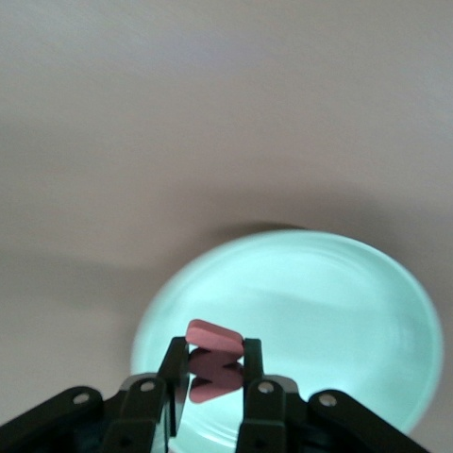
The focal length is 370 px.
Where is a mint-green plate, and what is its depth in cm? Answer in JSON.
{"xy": [343, 320], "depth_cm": 25.1}
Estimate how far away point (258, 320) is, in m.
0.25
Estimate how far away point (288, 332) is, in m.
0.25
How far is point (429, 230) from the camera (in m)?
0.24
